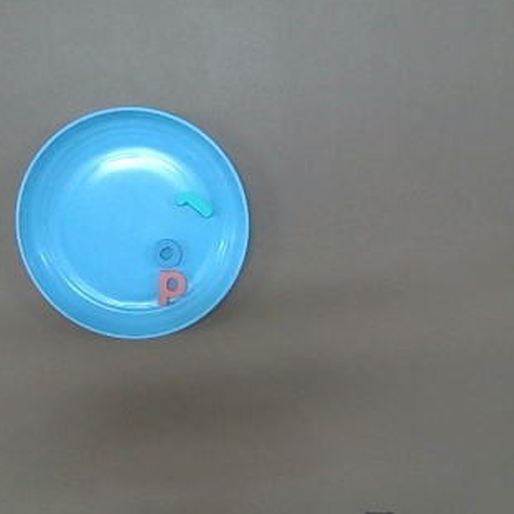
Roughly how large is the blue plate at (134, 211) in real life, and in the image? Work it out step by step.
Physical size ≈ 19.7 cm
Opposite edges: (132, 107), (132, 338)
Apparent size = 338 - 107 = 231 px
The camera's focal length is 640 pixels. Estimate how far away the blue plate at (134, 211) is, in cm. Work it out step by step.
Depth = focal length * physical size / apparent size = 640 * 19.7 / 231 = 54.6 cm
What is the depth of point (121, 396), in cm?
59.6
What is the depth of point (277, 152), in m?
0.56
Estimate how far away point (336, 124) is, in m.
0.56
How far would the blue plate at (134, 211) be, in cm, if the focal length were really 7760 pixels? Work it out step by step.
Depth = focal length * physical size / apparent size = 7760 * 19.7 / 231 = 661.8 cm
